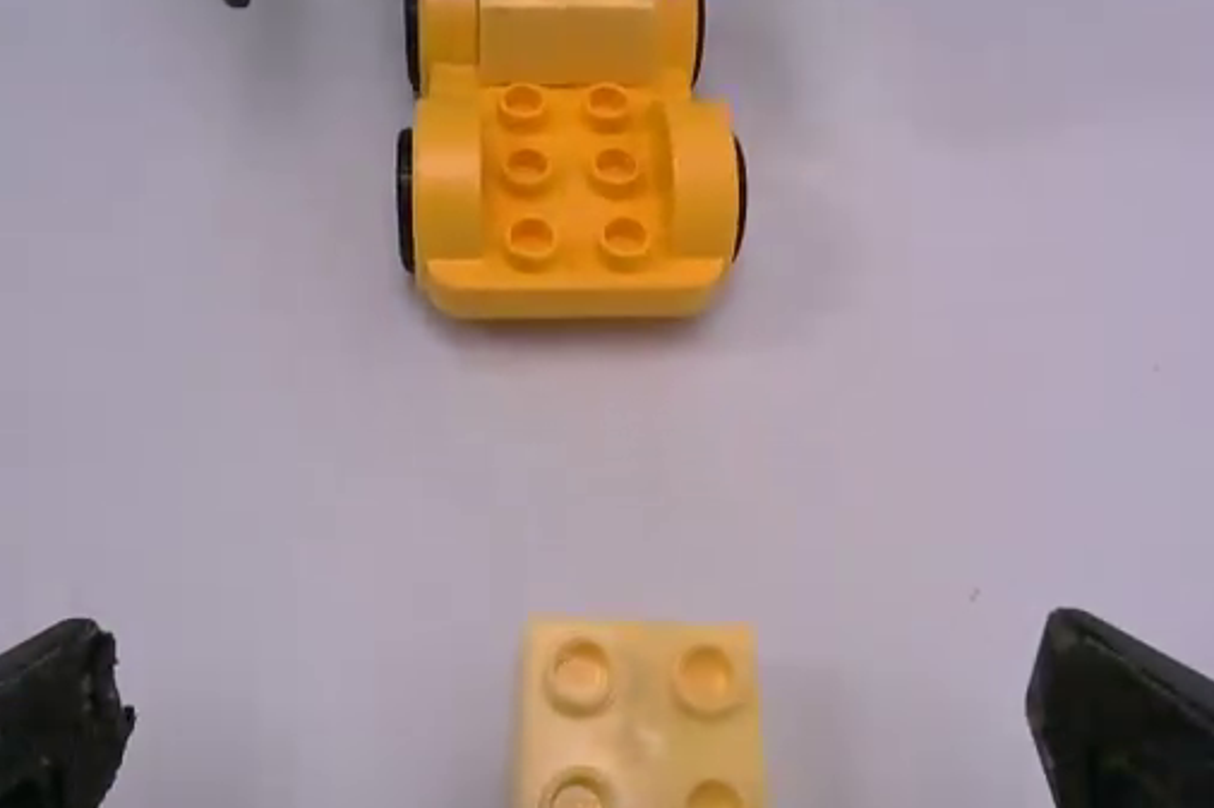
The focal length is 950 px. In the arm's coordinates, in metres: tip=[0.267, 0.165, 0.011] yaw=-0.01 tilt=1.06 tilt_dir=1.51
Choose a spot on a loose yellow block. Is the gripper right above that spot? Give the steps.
Loose yellow block: pixel (639, 761)
Spot straight below the gripper: (554, 730)
Gap right in the image ≈ 0.011 m
Gap up in the image ≈ -0.004 m
Image right, in the arm's axes = (cos(yaw), sin(yaw)) = (cos(-0.01), sin(-0.01)) = (1.000, -0.010)
Image up, in the arm's axes = (-sin(yaw), cos(yaw)) = (0.010, 1.000)
Move = gap right × image right + gap up × image up = 0.011 × (1.000, -0.010) + (-0.004) × (0.010, 1.000) = (0.011, -0.004) m
New position = tip + move = (0.267, 0.165) + (0.011, -0.004) = (0.278, 0.161) m
Length of the move = √(0.011² + (-0.004)²) = 0.012 m
Lined up (within 0.02 m)? 0.012 < 0.02, so yes
